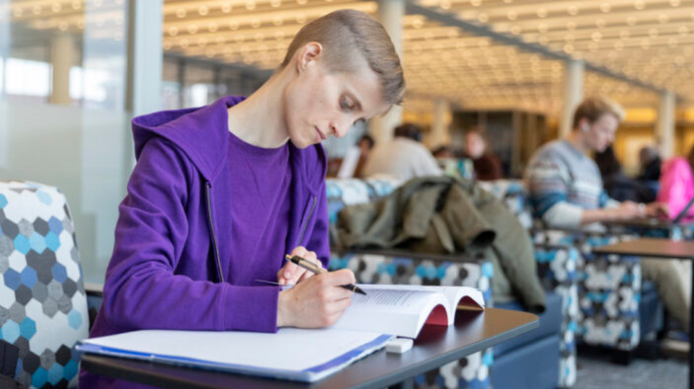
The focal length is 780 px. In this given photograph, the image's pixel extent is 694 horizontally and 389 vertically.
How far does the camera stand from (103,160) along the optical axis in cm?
299

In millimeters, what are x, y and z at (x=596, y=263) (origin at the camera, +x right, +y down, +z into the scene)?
(1381, 382, 4301)

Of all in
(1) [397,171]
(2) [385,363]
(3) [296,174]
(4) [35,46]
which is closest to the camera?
(2) [385,363]

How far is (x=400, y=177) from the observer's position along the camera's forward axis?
565 cm

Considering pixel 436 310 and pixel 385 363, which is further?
pixel 436 310

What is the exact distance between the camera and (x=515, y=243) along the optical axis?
312 centimetres

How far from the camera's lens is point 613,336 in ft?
14.0

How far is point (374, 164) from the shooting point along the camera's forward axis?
6.01 meters

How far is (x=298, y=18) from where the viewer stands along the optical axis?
13.3 metres

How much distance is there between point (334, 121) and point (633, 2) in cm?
1125

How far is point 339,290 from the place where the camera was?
3.87 feet

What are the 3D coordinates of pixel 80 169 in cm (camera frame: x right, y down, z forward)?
(-100, -9, 293)

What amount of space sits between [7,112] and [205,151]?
1.66m

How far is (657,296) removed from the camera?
15.3 feet

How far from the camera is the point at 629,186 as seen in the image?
6.25 metres

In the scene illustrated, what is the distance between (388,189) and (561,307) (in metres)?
0.97

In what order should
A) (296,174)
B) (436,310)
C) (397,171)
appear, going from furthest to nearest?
1. (397,171)
2. (296,174)
3. (436,310)

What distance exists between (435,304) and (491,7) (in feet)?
36.5

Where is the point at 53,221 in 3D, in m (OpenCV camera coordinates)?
(-0.71, 0.06, 1.87)

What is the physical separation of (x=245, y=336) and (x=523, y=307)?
2156mm

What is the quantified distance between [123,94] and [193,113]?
5.47 ft

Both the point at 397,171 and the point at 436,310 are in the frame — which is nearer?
the point at 436,310

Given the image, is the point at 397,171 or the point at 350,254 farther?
the point at 397,171
